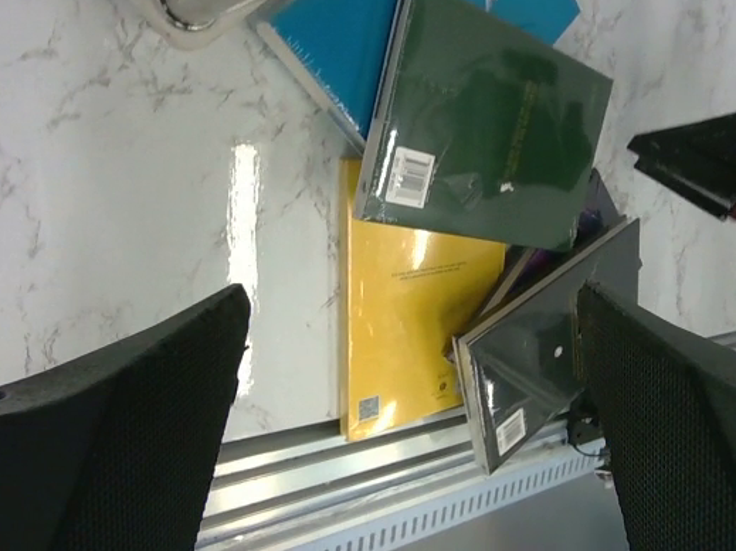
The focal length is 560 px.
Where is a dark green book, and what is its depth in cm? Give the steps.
Pixel: (487, 122)
Endpoints: (462, 234), (509, 25)
Size in the image = √((509 - 462)² + (234 - 25)²) = 214 px
Physical size ≈ 14.7 cm
Depth = focal length × physical size / size in the image = 560 × 14.7 / 214 = 38.5 cm
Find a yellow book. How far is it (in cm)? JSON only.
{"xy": [414, 285], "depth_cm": 42.4}
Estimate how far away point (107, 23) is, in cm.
29.5
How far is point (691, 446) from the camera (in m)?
0.085
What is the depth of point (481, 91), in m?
0.375
